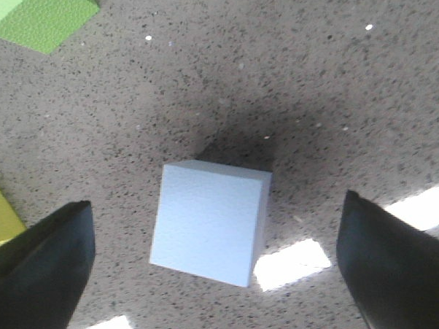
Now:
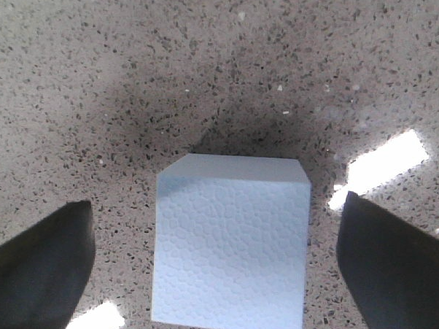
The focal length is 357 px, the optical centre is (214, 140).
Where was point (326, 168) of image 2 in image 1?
[292, 181]
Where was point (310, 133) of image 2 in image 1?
[282, 155]
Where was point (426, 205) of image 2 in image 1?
hidden
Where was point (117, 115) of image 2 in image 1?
[146, 126]
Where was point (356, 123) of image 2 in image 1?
[317, 151]
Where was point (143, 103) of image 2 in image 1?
[165, 119]
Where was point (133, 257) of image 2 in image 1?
[145, 232]
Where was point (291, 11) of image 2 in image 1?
[276, 66]
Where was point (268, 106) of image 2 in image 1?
[254, 132]
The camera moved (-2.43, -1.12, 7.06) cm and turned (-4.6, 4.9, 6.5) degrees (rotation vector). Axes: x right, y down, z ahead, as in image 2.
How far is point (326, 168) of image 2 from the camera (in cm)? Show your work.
Same point in image 1: (292, 181)
Lens distortion: small
With the camera's turn undone = (292, 181) rotated by (4.6, -4.9, -6.5) degrees = (263, 145)
Shift in x = 263 − 326 = -63 px
Pixels from centre = 263 − 214 = 49 px
Depth = (focal length × move right − pixels from centre × move ahead) / shift = (357 × (-2.43) − 49 × 7.06) / (-63) = (-867.51 − 345.94) / (-63) = -1213.45 / (-63) = 19.3 cm
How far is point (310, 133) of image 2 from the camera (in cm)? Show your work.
Same point in image 1: (282, 155)
Lens distortion: small
With the camera's turn undone = (282, 155) rotated by (4.6, -4.9, -6.5) degrees = (251, 120)
Shift in x = 251 − 310 = -59 px
Pixels from centre = 251 − 214 = 37 px
Depth = (focal length × move right − pixels from centre × move ahead) / shift = (357 × (-2.43) − 37 × 7.06) / (-59) = (-867.51 − 261.22) / (-59) = -1128.73 / (-59) = 19.1 cm
